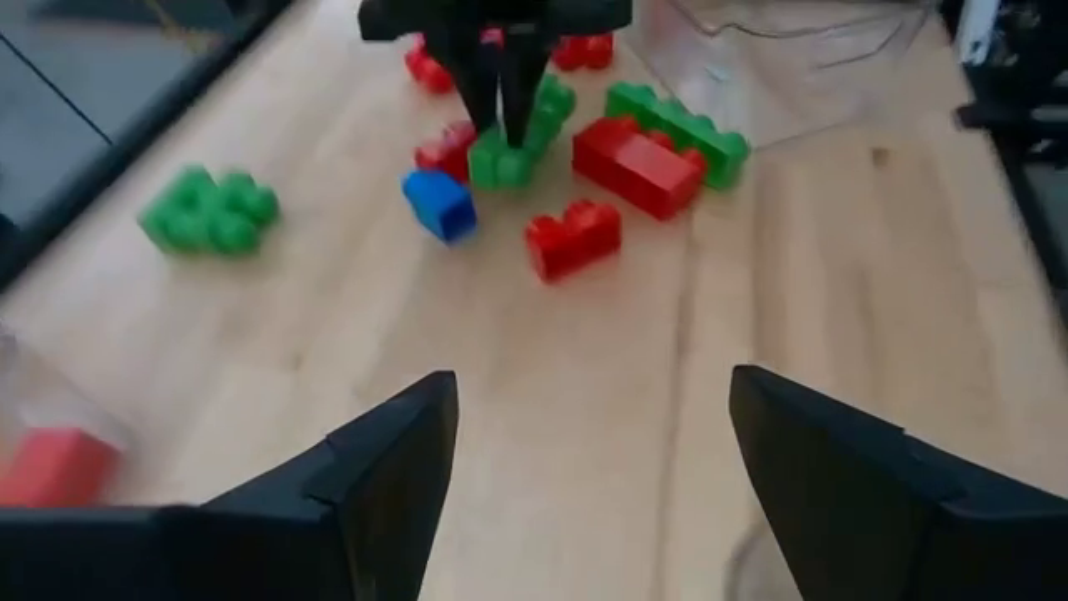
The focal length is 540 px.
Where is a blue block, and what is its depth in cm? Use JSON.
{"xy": [439, 199], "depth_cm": 39.4}
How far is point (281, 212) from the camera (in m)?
0.443
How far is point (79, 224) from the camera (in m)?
0.448
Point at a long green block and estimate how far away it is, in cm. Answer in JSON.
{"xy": [631, 99], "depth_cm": 45.2}
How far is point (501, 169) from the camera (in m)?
0.417
